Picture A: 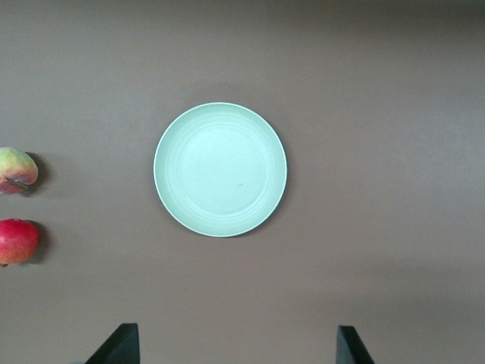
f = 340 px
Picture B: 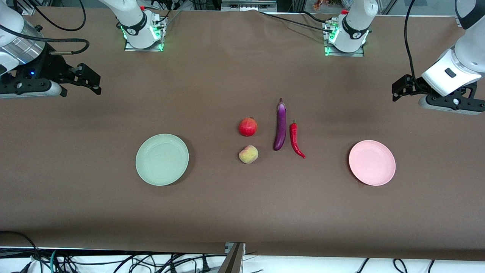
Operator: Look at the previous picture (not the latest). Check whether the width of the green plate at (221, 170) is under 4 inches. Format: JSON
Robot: {"answer": false}
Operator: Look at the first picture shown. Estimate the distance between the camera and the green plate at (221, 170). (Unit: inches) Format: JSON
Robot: {"answer_in": 23.3}
